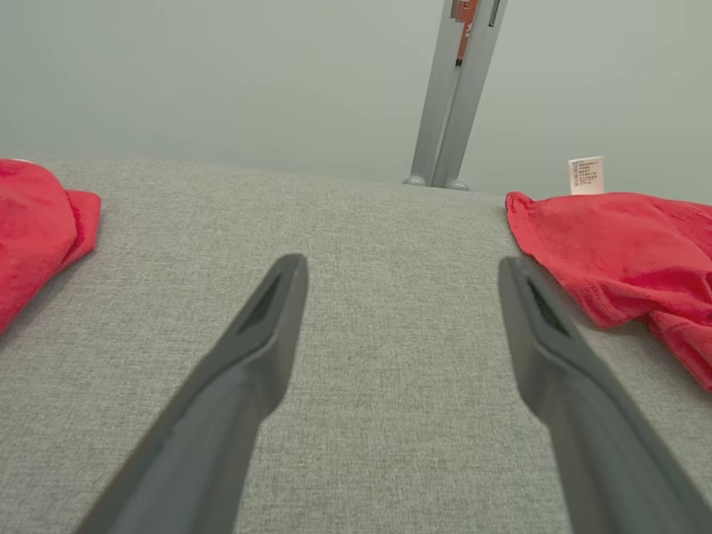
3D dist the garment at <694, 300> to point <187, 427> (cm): 27.0
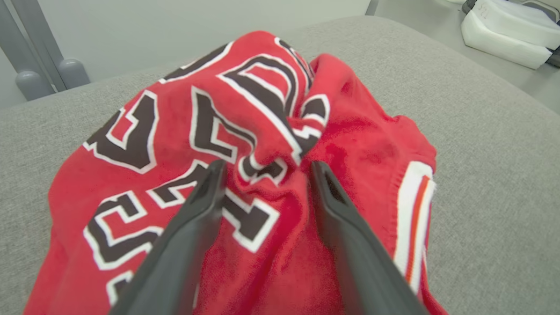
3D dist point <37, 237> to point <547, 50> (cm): 166.4
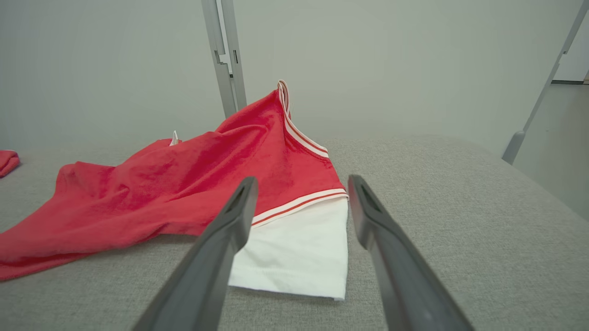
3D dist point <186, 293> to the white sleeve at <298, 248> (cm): 16.1
